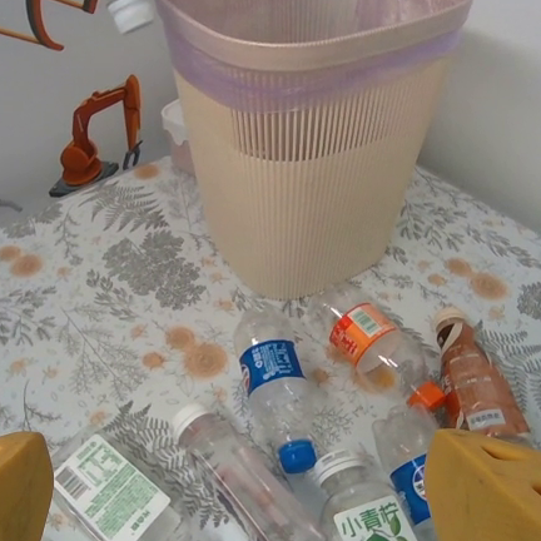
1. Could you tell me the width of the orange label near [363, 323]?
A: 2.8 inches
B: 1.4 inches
B: 1.4 inches
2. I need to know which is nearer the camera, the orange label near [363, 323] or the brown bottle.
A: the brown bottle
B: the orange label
A: the brown bottle
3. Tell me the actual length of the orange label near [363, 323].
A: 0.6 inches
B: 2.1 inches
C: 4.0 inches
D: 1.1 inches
B: 2.1 inches
